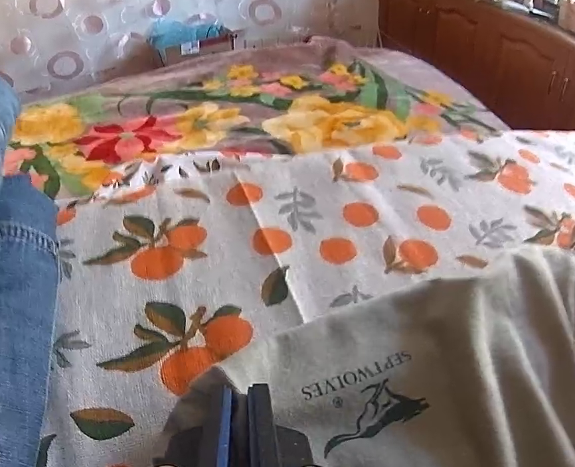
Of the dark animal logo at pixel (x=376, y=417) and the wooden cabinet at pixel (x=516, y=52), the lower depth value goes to the dark animal logo.
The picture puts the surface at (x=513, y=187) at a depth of 257 millimeters.
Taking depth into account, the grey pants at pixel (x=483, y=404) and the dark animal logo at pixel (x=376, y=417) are 37 millimeters apart.
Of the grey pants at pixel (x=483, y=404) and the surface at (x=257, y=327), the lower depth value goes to the grey pants at pixel (x=483, y=404).
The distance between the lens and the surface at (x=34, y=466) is 113 millimeters.
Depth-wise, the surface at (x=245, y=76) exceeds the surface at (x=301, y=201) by 818 millimeters.
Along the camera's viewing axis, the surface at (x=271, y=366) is 133 millimeters out.
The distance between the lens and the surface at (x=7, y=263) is 142 millimeters.
